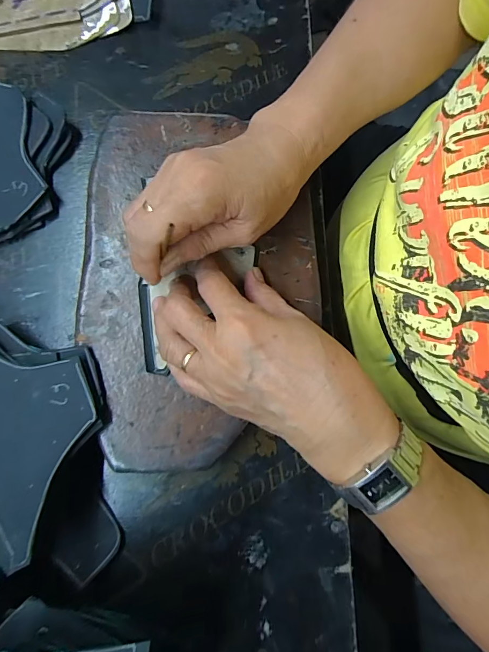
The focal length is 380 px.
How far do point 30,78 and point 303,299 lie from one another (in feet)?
1.018

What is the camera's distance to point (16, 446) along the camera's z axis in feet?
0.808

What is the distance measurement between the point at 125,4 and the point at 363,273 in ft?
1.055

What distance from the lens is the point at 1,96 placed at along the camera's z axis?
0.972 feet

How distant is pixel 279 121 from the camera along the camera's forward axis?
0.774ft

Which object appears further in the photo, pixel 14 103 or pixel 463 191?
pixel 14 103

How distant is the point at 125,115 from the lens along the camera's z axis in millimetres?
300

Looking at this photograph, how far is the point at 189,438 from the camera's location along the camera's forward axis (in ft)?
0.862

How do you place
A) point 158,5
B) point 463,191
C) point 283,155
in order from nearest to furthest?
point 463,191 → point 283,155 → point 158,5

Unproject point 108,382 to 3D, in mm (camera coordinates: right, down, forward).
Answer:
(-93, 37, 269)

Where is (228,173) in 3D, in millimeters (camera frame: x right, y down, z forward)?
(-9, -86, 206)

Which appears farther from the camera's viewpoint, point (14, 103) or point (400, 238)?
point (14, 103)

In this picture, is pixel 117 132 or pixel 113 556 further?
pixel 117 132

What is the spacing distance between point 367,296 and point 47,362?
246 mm

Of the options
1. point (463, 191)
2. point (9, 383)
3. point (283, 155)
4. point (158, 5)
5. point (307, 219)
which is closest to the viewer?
point (463, 191)

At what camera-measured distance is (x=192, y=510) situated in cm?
27.5

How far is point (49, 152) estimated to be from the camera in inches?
11.94

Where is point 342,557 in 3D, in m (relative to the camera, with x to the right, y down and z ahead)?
(0.069, 0.157, 0.270)

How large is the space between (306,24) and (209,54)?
0.099m

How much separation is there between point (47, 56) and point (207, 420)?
34.8 cm

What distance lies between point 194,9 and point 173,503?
0.425 meters

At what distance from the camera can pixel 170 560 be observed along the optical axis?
10.62 inches

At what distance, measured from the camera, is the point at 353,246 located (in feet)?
1.051
